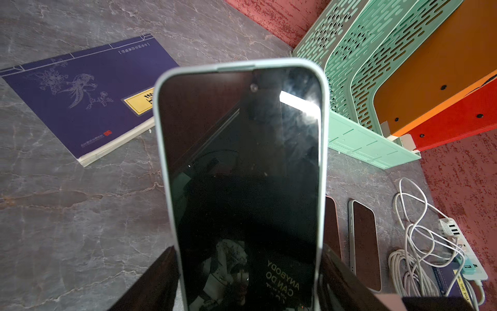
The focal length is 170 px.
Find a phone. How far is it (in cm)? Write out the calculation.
Position in the image: (242, 114)
Opposite edges: (164, 186), (325, 183)
Span in the image = √((325 − 164)² + (186 − 183)²) = 161 px
True span ≈ 7.4 cm
Depth = focal length × true span / span in the image = 170 × 7.4 / 161 = 7.8 cm
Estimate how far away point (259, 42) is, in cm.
45.0
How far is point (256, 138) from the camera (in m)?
0.077
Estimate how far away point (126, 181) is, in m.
0.213
